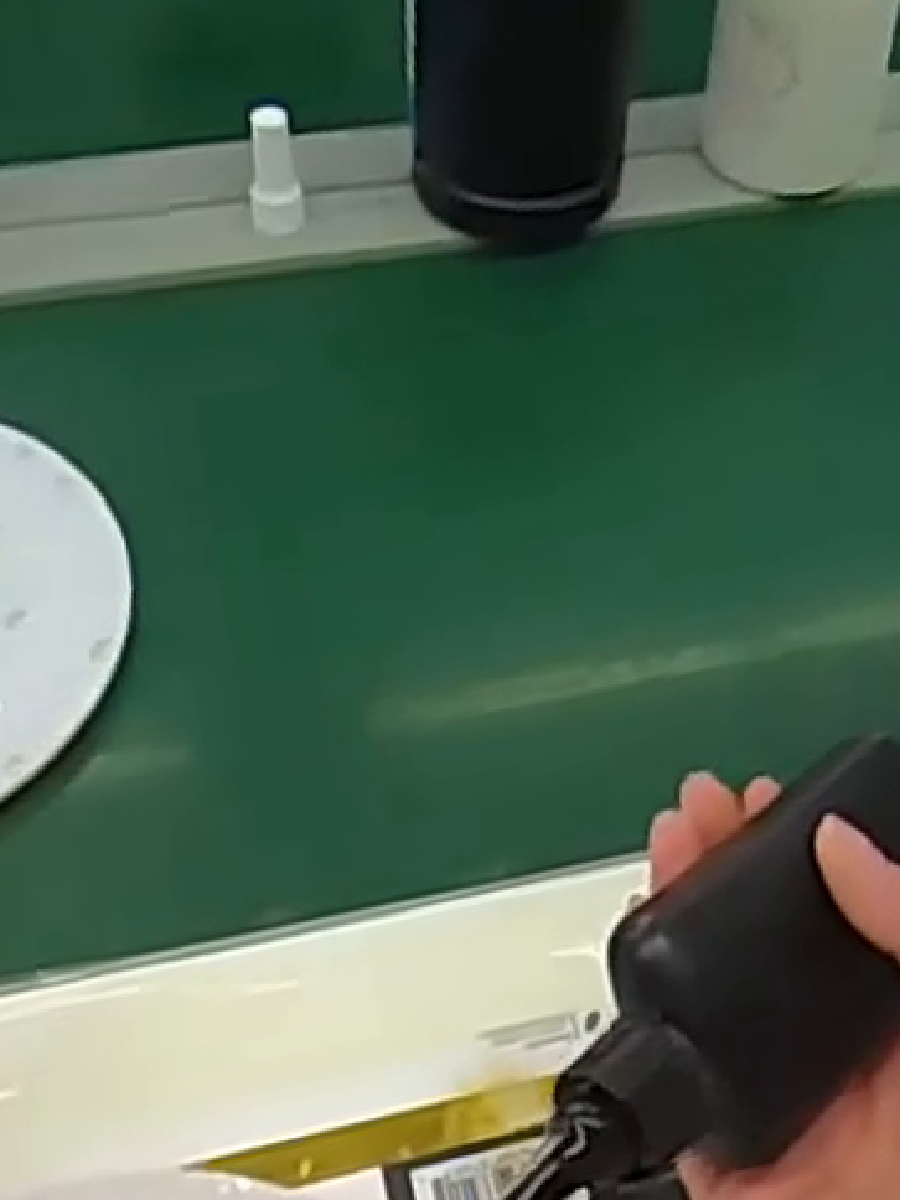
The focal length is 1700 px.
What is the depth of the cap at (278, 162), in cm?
67.1
